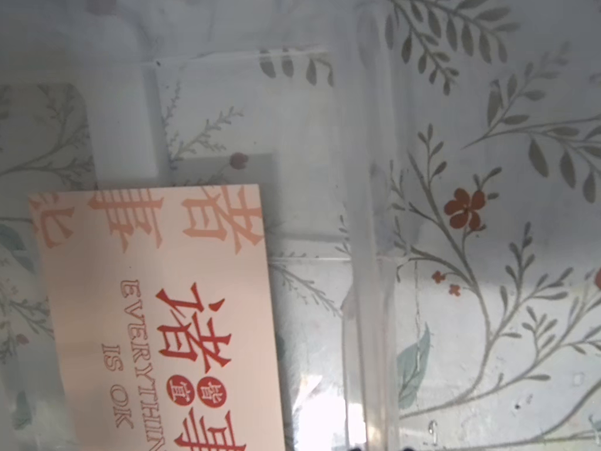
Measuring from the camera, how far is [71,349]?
18.9cm

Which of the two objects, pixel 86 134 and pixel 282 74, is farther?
pixel 86 134

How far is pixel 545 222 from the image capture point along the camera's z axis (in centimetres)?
11.0

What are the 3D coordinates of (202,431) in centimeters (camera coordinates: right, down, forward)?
(-3.8, 7.9, 17.0)

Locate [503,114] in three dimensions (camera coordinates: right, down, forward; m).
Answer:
(0.061, -0.032, 0.111)

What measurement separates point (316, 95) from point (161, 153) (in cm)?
6.2

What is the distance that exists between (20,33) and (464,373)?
7.79 inches

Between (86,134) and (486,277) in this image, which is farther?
(86,134)

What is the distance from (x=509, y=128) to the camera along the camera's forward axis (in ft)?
0.363

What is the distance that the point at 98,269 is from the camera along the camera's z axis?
0.575 feet

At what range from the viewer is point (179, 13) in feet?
0.485

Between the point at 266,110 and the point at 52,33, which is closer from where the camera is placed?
the point at 266,110

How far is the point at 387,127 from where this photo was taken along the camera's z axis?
0.126 metres

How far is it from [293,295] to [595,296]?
10.2 cm

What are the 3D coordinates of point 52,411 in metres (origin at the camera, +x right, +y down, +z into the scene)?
(-0.108, 0.079, 0.203)

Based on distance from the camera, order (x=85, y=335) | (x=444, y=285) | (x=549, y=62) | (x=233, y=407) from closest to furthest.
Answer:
(x=549, y=62)
(x=444, y=285)
(x=233, y=407)
(x=85, y=335)

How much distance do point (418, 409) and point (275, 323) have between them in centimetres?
6.1

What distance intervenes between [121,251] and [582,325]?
16.8cm

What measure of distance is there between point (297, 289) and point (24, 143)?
12.0 centimetres

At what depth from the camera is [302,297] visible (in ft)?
0.481

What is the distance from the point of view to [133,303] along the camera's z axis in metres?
0.171

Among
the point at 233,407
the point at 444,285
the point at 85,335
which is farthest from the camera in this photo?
the point at 85,335

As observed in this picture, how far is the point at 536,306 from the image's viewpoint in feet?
0.374
